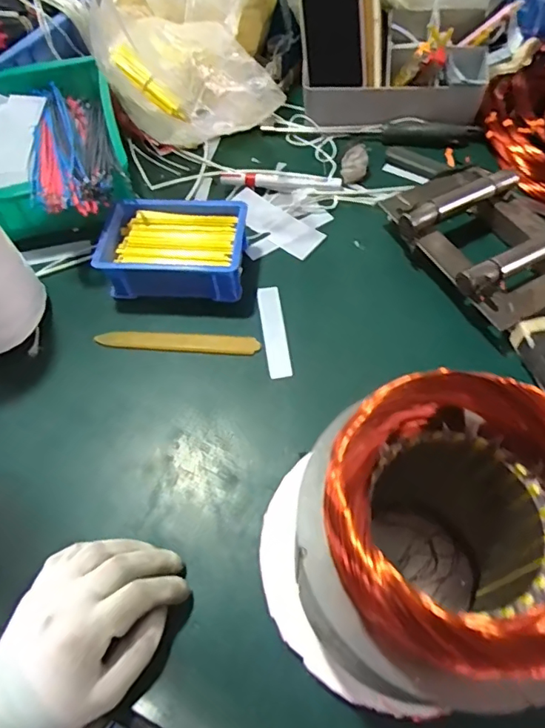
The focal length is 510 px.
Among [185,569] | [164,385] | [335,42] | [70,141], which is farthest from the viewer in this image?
[335,42]

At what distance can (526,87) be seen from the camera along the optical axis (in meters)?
0.659

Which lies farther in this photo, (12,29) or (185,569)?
(12,29)

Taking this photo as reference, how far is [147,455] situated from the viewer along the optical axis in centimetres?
45.5

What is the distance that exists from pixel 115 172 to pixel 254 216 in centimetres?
15.8

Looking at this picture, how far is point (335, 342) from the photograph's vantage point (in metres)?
0.513

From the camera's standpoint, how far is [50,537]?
1.402ft

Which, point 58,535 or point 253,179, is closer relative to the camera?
point 58,535

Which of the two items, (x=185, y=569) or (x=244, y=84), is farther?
(x=244, y=84)

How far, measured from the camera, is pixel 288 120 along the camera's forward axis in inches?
26.52

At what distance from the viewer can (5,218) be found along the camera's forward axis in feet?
1.850

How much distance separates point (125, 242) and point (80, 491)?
0.839ft

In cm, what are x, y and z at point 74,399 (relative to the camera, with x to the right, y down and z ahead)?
(-18.3, 3.3, 47.5)

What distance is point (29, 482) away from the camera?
0.448 meters

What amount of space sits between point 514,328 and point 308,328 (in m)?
0.194

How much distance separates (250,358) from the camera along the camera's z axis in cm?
50.4

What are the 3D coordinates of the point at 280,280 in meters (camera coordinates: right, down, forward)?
(0.008, -0.091, 0.558)

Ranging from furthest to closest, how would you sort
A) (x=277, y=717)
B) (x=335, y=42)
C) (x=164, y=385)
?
(x=335, y=42) → (x=164, y=385) → (x=277, y=717)

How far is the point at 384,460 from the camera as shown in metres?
0.275

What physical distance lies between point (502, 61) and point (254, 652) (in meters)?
0.819

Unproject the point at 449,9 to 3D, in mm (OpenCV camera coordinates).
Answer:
(215, -430, 624)

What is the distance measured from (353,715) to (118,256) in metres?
0.452

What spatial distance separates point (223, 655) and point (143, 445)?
18.3 cm
